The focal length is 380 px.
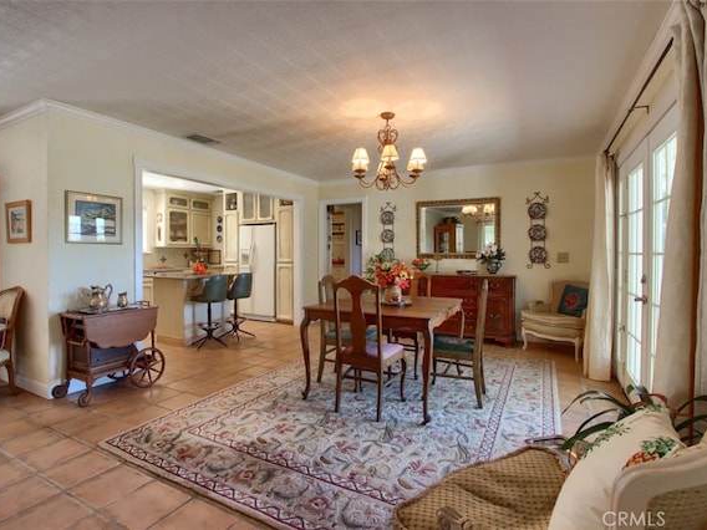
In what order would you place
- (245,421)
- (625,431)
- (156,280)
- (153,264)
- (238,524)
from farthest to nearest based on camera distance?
(153,264), (156,280), (245,421), (238,524), (625,431)

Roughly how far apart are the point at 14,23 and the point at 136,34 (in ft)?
1.91

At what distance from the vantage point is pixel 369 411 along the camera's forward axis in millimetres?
2831

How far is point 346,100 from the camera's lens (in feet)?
9.55

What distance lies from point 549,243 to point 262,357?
3.82 m

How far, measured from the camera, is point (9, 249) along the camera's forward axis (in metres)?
3.31

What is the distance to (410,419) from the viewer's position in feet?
8.82

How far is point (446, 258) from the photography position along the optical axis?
5516mm

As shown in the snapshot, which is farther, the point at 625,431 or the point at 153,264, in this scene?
the point at 153,264

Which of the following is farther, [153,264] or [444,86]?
[153,264]

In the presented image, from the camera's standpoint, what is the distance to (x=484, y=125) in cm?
352

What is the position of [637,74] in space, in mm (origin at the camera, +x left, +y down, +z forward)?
(-1812, -1219, 2488)

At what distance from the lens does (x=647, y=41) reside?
2.13m

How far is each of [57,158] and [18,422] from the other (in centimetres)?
197

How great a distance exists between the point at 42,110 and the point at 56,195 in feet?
2.16

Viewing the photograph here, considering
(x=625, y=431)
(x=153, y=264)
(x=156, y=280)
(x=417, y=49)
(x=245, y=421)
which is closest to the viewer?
(x=625, y=431)

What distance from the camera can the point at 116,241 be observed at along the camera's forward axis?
3.42 metres

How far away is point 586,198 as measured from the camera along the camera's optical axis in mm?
4777

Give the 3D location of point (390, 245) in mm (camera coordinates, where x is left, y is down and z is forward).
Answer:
(-554, -295, 5848)

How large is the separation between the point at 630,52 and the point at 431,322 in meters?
1.99

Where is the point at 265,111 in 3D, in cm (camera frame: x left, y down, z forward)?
(73, -127, 316)

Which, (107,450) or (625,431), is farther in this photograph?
(107,450)

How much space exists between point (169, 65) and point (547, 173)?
4405 mm
